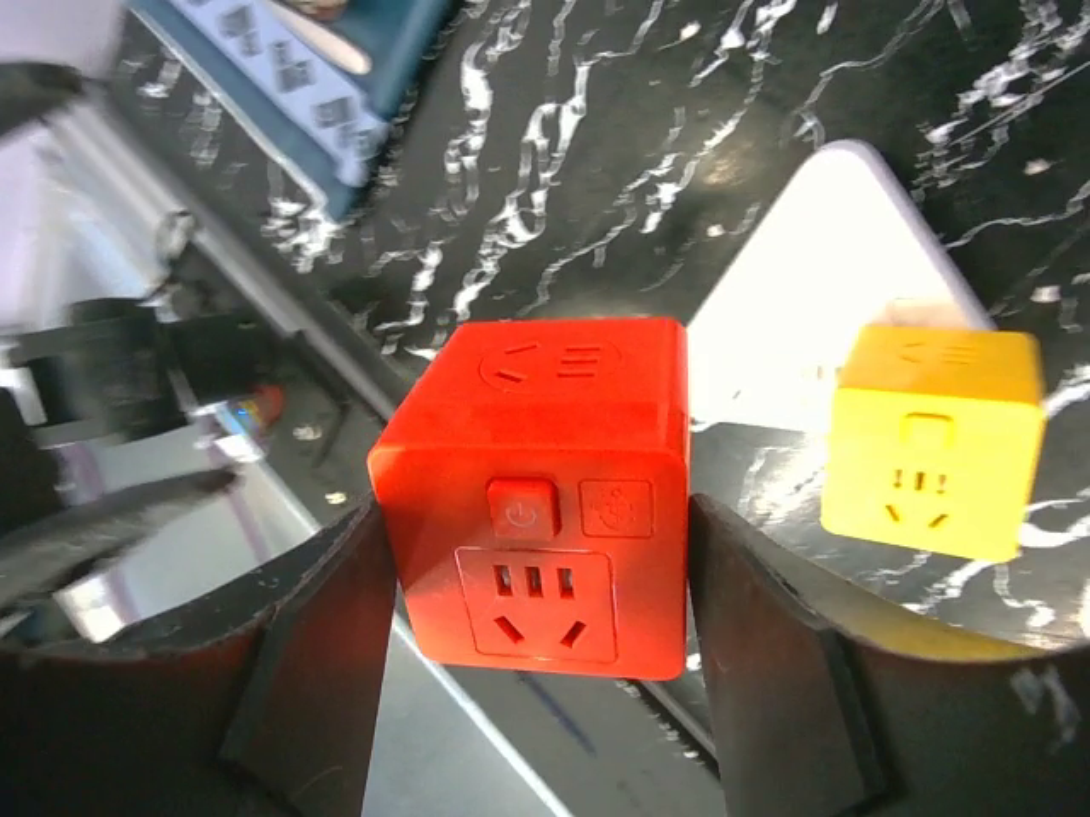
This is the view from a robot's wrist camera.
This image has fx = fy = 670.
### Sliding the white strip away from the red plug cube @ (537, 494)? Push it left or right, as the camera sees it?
right

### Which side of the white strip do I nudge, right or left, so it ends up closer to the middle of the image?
right

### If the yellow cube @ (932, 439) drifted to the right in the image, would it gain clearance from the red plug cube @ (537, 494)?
yes

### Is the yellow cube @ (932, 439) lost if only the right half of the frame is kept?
no

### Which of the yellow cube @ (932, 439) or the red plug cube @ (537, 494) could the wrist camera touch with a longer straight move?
the yellow cube

